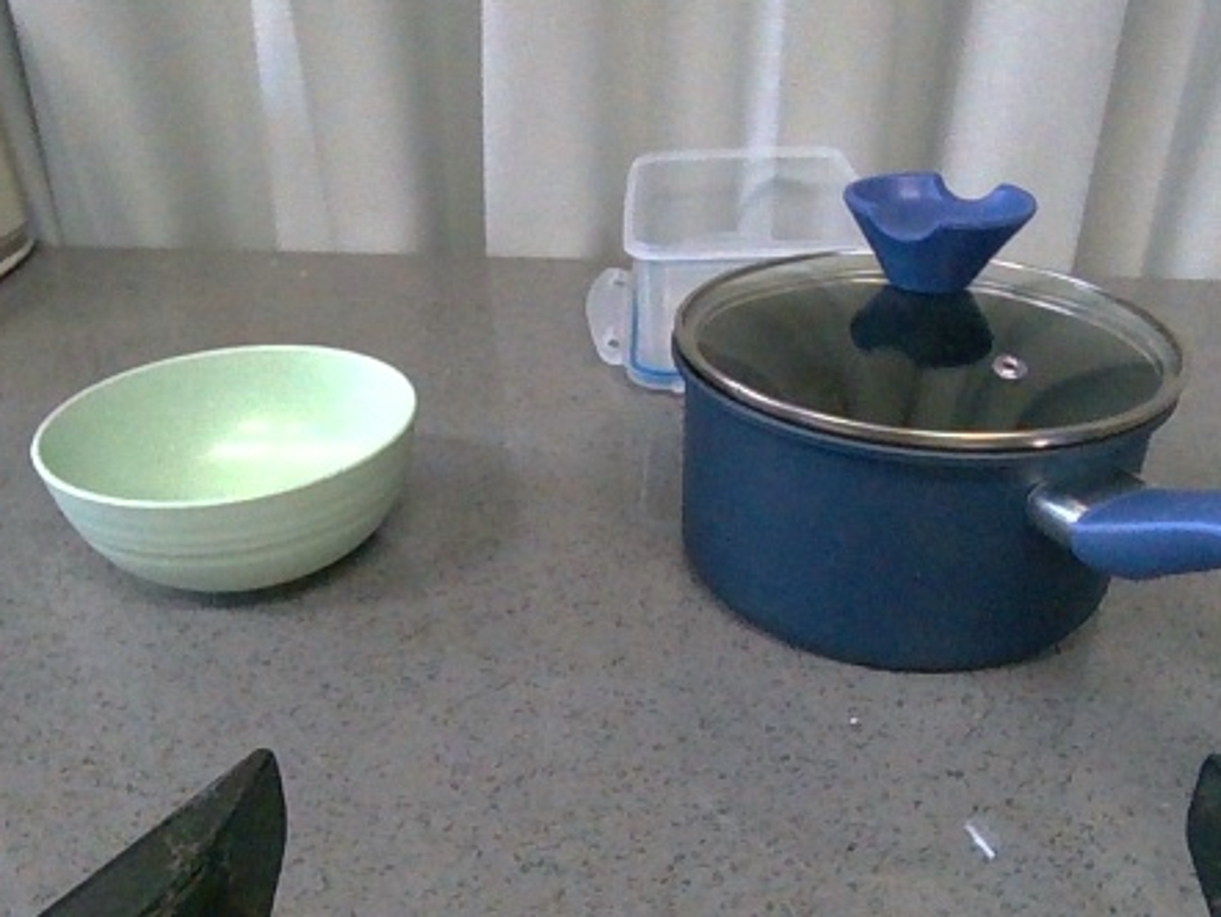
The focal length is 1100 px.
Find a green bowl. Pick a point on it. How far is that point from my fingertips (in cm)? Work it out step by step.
Where the fingertips would meet: at (712, 782), depth ≈ 10.0 cm
Green bowl: at (227, 468), depth ≈ 46.0 cm
Ahead = object depth − fingertip depth = 46.0 − 10.0 = 36.0 cm
Right of the fingertips ≈ -17.5 cm
Down from the fingertips ≈ -5.1 cm
Straight-line distance = √(ahead² + right² + down²) = √(36.0² + (-17.5)² + (-5.1)²) = 40.4 cm
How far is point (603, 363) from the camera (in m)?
0.592
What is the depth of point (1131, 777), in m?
0.321
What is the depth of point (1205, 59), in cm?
67.6
